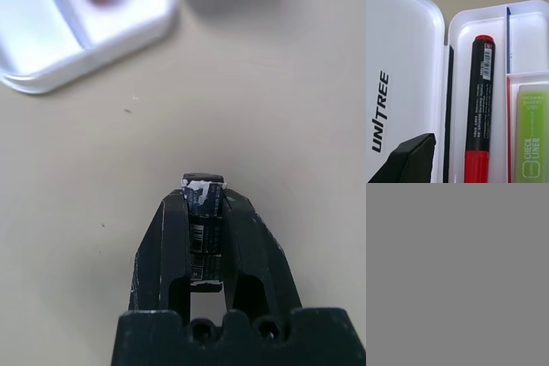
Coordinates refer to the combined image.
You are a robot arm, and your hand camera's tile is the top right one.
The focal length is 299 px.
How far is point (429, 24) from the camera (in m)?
0.236
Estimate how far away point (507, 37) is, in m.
0.239
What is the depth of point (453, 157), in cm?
22.2
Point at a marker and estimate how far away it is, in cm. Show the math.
Pixel: (479, 115)
Endpoints: (467, 116), (490, 118)
Apparent size = √((490 − 467)² + (118 − 116)²) = 23 px
Actual size ≈ 1.7 cm
Distance from the camera = focal length × actual size / apparent size = 299 × 1.7 / 23 = 22.1 cm
